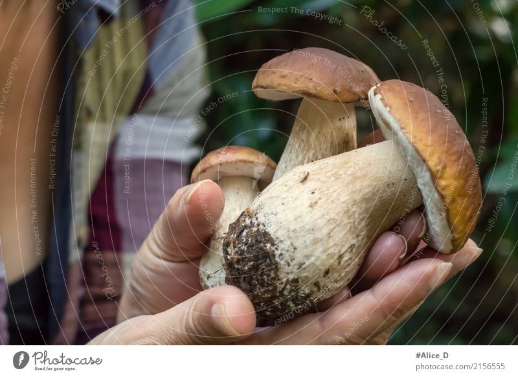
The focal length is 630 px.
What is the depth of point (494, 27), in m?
0.398
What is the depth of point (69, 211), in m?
0.379
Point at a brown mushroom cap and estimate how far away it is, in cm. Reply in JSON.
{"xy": [432, 159], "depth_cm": 24.8}
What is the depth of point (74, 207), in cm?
38.5
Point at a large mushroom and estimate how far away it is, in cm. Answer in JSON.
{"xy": [355, 205], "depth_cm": 27.2}
